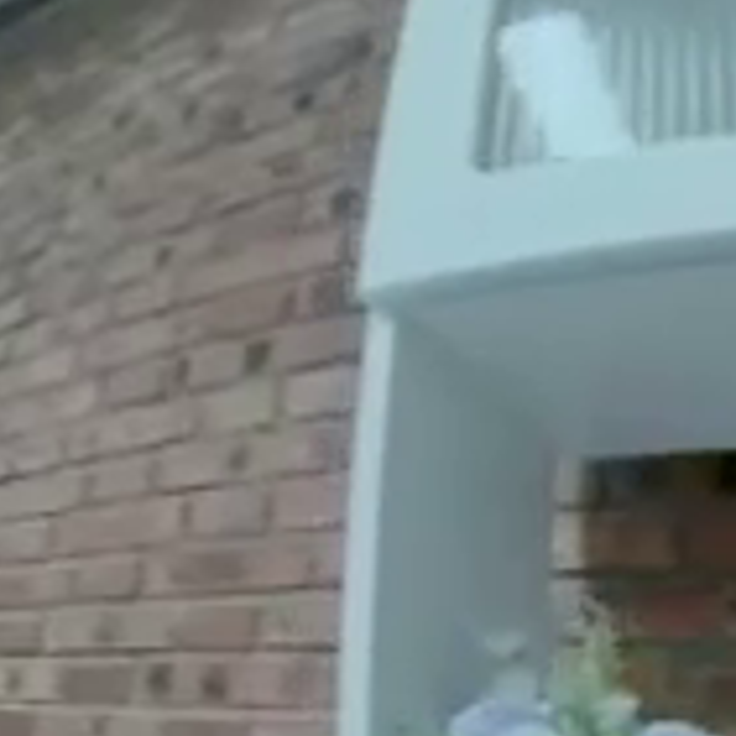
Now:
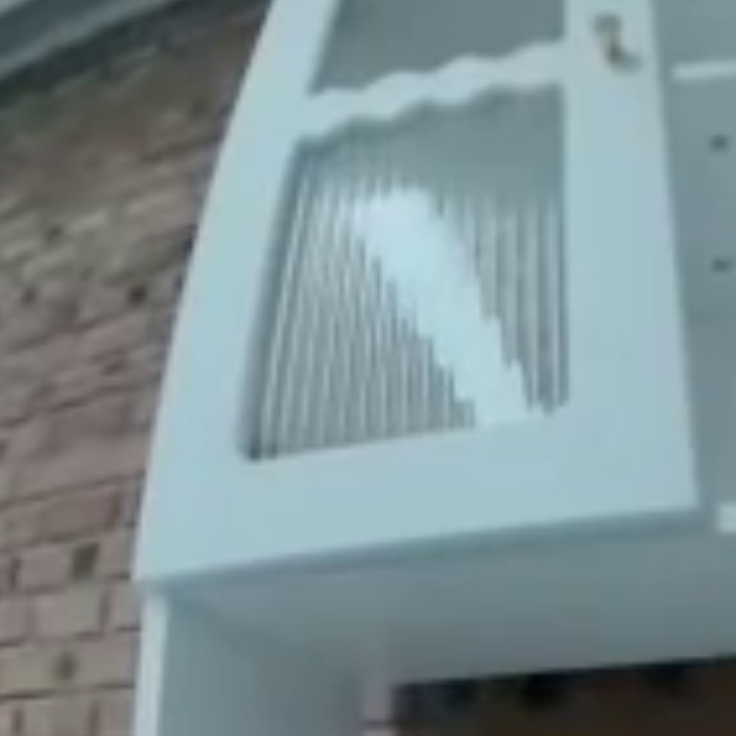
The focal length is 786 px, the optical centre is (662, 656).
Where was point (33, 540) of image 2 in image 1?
[203, 339]
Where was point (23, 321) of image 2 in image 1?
[184, 134]
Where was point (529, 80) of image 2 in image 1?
out of view
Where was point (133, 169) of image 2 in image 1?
out of view
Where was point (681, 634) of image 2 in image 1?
out of view
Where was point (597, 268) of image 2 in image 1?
out of view
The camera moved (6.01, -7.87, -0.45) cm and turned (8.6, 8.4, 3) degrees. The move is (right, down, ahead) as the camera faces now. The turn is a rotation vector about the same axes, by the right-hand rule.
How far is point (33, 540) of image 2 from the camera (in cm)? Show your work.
In image 1: (203, 339)
Lens distortion: too large to triangulate
Depth by eye ≈ 74.4 cm
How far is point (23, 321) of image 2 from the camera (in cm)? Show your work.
In image 1: (184, 134)
Lens distortion: too large to triangulate
Depth by eye ≈ 82.7 cm
